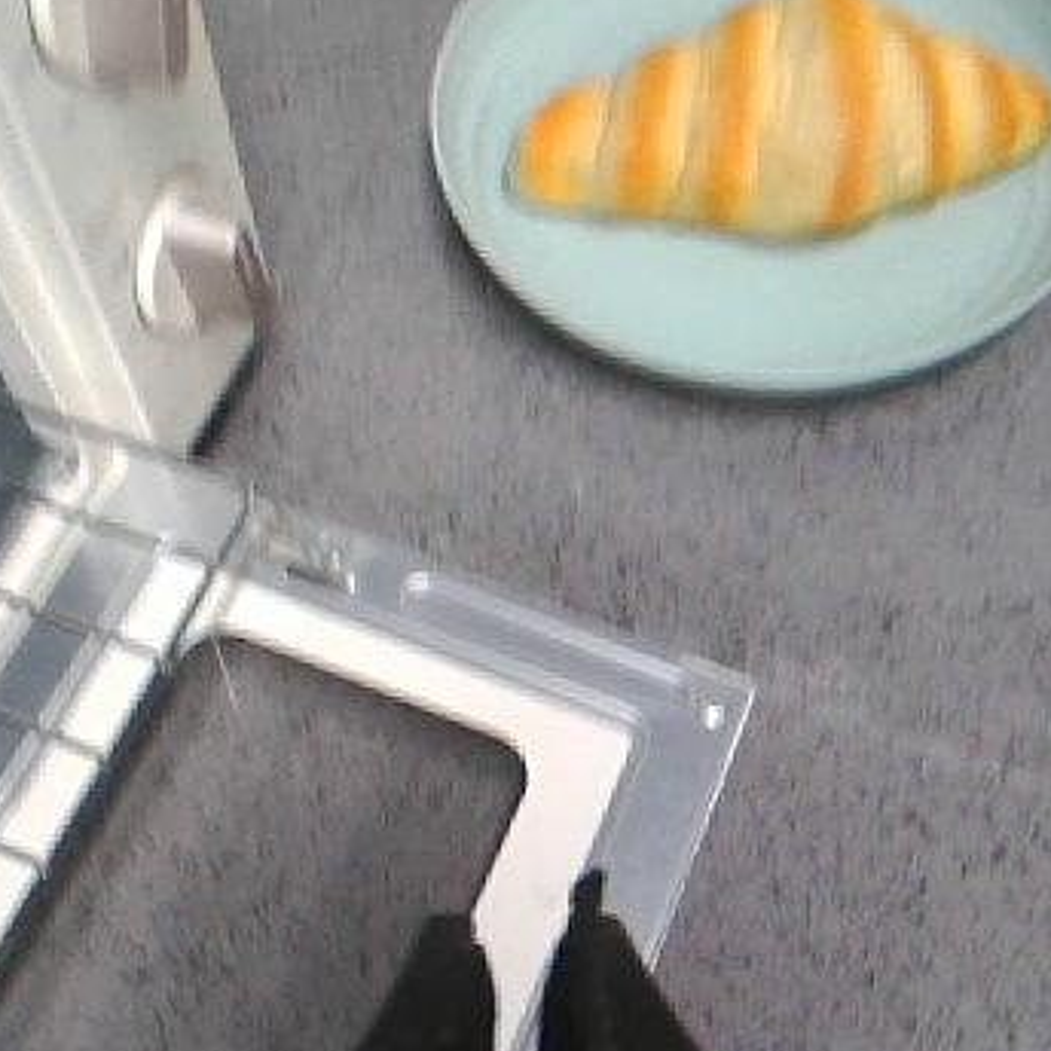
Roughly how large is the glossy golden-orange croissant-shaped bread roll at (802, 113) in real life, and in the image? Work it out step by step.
True span ~ 12.5 cm
Edge pixels: (569, 209), (973, 43)
Span in the image = sqrt((973 - 569)**2 + (209 - 43)**2) = 437 px
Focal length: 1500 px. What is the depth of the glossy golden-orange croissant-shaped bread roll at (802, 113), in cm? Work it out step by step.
Distance from the camera = focal length * true span / span in the image = 1500 * 12.5 / 437 = 42.9 cm
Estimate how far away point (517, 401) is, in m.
0.427
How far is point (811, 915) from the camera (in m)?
0.351
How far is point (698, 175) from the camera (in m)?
0.430
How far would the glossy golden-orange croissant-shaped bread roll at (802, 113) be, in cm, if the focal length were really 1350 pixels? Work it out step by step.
Distance from the camera = focal length * true span / span in the image = 1350 * 12.5 / 437 = 38.6 cm
